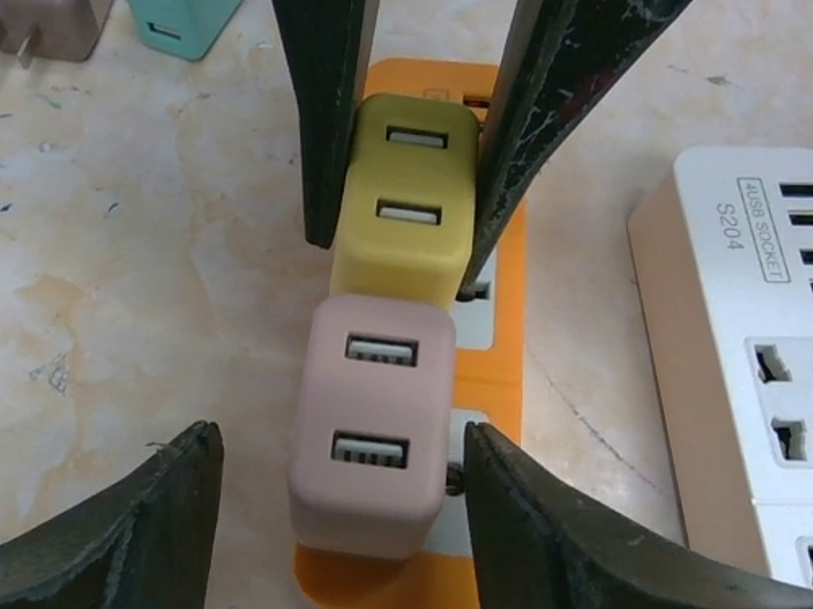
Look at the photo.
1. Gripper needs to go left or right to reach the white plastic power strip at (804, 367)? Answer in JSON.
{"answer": "right"}
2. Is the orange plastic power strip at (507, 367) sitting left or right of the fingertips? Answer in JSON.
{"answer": "right"}
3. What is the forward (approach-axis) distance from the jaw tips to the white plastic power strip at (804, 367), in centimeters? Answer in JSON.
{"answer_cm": 2.7}
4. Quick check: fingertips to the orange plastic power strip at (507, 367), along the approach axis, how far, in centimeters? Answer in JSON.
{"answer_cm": 2.5}
